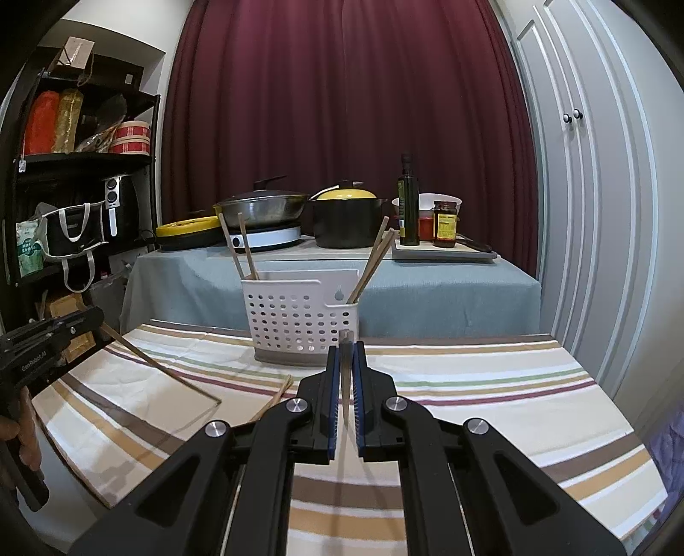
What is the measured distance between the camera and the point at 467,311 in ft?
1.864

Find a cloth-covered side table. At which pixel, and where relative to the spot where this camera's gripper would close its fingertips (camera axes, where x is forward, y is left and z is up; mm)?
[427, 290], offset (443, -184, 33)

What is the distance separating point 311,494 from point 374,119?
1.173m

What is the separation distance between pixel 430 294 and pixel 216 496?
0.575 metres

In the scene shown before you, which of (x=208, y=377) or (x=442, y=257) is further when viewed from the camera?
(x=442, y=257)

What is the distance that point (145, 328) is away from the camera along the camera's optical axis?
0.549 meters

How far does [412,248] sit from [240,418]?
0.574m

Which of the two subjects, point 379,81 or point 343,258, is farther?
point 379,81

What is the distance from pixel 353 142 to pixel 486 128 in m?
0.564

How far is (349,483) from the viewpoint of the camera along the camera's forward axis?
206 mm

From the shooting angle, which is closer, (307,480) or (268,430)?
(268,430)

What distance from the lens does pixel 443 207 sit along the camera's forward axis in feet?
2.136

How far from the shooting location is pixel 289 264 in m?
0.697

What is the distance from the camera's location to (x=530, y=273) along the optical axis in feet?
2.818

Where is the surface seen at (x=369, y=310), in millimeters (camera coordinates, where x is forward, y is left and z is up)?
(599, -55, -50)

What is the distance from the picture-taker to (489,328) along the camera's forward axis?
22.30 inches

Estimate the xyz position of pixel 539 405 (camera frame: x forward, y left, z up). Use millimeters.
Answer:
(262, -269, -162)

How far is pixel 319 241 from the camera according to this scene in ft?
2.600
